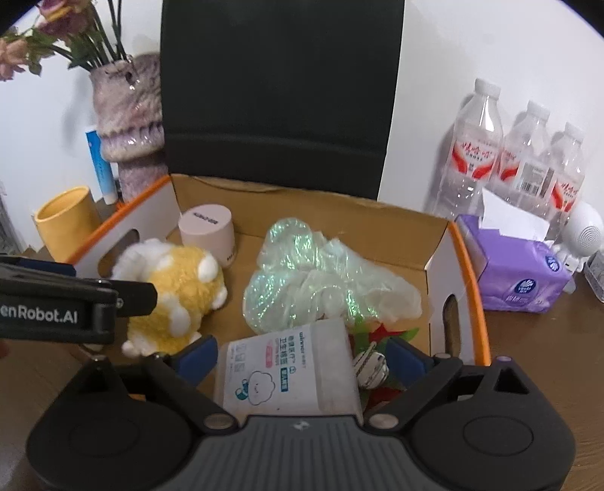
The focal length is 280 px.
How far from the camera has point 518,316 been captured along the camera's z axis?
0.249 metres

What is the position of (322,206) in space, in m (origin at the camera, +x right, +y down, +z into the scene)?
(0.021, -0.066, 0.275)

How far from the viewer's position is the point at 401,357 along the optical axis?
111 millimetres

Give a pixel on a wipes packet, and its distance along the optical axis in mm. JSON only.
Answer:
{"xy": [287, 370], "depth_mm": 148}

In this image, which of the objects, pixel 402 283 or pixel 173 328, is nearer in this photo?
pixel 173 328

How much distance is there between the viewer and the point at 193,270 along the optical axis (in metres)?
0.203

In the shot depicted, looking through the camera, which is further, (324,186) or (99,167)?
(99,167)

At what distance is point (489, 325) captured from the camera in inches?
9.49

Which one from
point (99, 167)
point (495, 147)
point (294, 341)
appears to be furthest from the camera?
point (99, 167)

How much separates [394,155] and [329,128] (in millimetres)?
151

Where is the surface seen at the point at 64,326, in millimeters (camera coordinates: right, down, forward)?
(-85, 19, 72)

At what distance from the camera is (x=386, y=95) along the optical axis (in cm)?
19.3

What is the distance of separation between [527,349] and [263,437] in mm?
297

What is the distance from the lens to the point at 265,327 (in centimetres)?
20.3

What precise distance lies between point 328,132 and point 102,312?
0.225 meters

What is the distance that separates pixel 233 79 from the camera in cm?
21.6

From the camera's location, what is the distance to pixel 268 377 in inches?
5.80

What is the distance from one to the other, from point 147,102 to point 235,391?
0.352 meters
